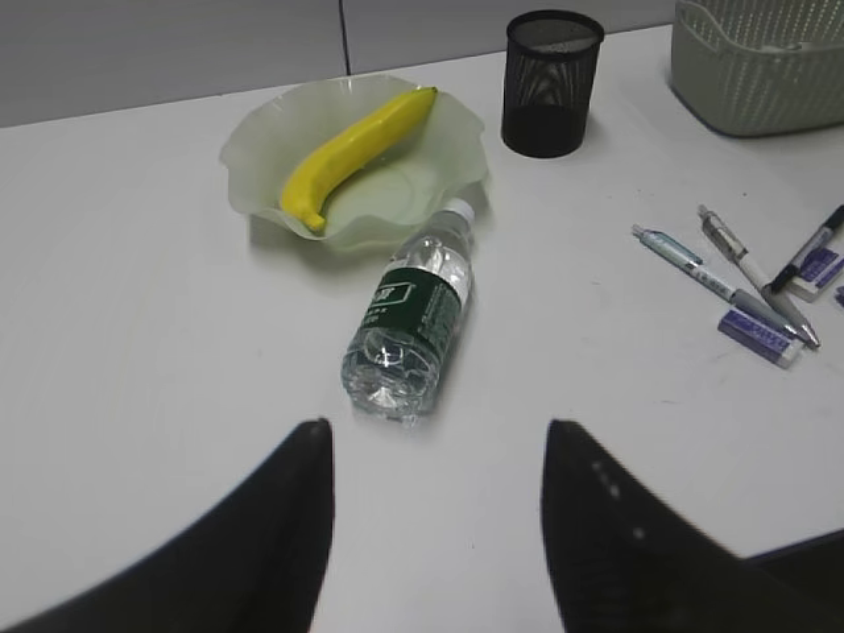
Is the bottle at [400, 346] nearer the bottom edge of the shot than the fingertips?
no
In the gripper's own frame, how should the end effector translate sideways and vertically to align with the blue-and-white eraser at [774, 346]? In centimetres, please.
22.5 cm right, 11.0 cm down
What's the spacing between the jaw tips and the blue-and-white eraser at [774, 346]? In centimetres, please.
38.2 cm
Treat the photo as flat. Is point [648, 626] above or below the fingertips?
below
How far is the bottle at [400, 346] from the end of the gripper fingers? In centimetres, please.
26.4 cm
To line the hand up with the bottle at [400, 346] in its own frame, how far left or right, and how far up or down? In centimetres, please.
1.7 cm left, 9.1 cm down
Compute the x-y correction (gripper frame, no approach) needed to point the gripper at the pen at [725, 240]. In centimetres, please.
22.7 cm right, 6.6 cm down
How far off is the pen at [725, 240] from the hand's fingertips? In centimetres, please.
44.9 cm
